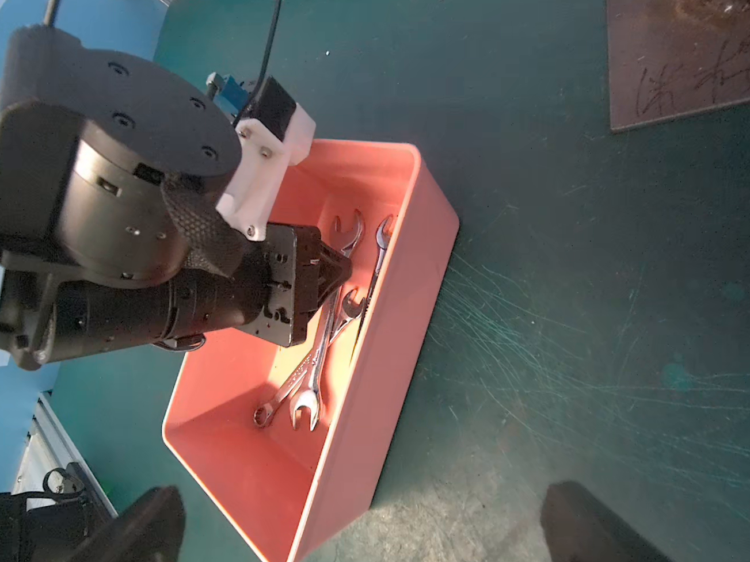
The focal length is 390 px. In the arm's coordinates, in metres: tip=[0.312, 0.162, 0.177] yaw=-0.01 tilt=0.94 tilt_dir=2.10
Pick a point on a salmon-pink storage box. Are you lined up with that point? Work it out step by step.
Salmon-pink storage box: at (290, 482)
Going straight down, the gripper lands at: (518, 468)
Gap right in the picture ~ -0.159 m
Gap up in the picture ~ -0.016 m
Picture right, in the arm's axes = (cos(yaw), sin(yaw)) = (cos(-0.01), sin(-0.01)) = (1.000, -0.010)
Picture up, in the arm's axes = (-sin(yaw), cos(yaw)) = (0.010, 1.000)
Move = gap right * picture right + gap up * picture up = -0.159 * (1.000, -0.010) + (-0.016) * (0.010, 1.000) = (-0.159, -0.014) m
New position = tip + move = (0.312, 0.162) + (-0.159, -0.014) = (0.153, 0.148) m
Distance to move = sqrt((-0.159)**2 + (-0.014)**2) = 0.160 m
Lined up (within 0.02 m)? 0.160 >= 0.02, so no
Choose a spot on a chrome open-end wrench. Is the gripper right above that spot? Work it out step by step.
Chrome open-end wrench: at (351, 308)
Going straight down, the gripper lands at: (518, 468)
Gap right in the picture ~ -0.115 m
Gap up in the picture ~ 0.109 m
Picture right, in the arm's axes = (cos(yaw), sin(yaw)) = (cos(-0.01), sin(-0.01)) = (1.000, -0.010)
Picture up, in the arm's axes = (-sin(yaw), cos(yaw)) = (0.010, 1.000)
Move = gap right * picture right + gap up * picture up = -0.115 * (1.000, -0.010) + 0.109 * (0.010, 1.000) = (-0.114, 0.110) m
New position = tip + move = (0.312, 0.162) + (-0.114, 0.110) = (0.198, 0.272) m
Distance to move = sqrt((-0.114)**2 + 0.110**2) = 0.158 m
Lined up (within 0.02 m)? 0.158 >= 0.02, so no
